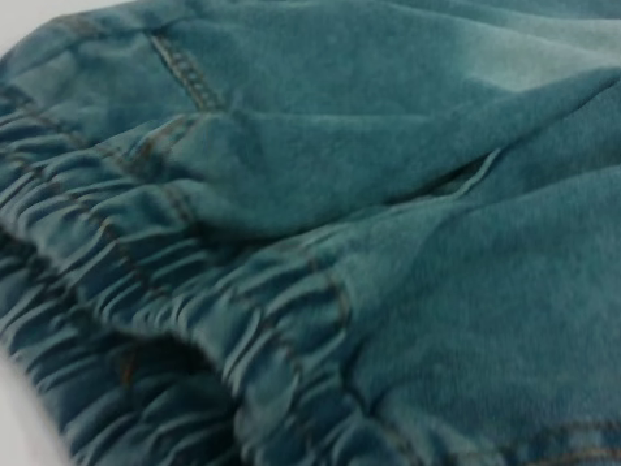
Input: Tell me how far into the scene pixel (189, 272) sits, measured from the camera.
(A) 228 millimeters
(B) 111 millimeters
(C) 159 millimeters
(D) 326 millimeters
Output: A
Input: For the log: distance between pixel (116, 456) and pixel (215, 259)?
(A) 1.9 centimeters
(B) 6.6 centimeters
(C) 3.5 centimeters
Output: B
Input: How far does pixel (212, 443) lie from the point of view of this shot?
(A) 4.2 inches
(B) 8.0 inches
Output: B
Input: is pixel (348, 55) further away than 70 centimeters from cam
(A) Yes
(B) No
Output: B
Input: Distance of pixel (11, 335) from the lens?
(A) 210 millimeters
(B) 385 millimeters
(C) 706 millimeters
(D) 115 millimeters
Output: A
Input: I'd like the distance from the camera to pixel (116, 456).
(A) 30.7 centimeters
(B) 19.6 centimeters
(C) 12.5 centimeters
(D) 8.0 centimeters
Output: B
